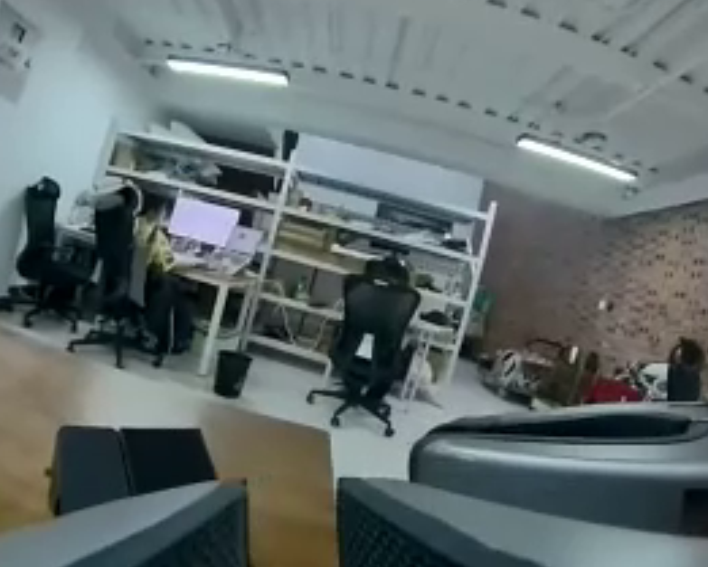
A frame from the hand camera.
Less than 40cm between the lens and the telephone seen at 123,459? yes
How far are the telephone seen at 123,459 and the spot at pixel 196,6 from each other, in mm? Somewhere around 3513mm.
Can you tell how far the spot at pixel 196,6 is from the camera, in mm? Roughly 2666mm from the viewpoint.
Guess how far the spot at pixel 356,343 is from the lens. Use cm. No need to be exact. About 249cm.
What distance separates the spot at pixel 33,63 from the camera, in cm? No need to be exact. That's 203cm.
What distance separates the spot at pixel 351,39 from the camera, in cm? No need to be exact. Approximately 286cm.
